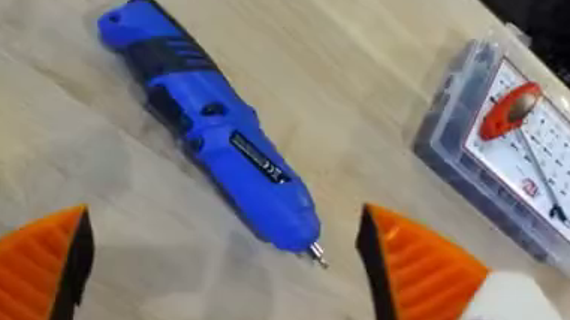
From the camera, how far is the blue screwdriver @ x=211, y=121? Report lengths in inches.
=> 13.8
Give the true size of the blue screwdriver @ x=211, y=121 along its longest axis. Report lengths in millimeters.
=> 221
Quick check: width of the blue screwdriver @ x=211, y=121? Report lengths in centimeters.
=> 5.2
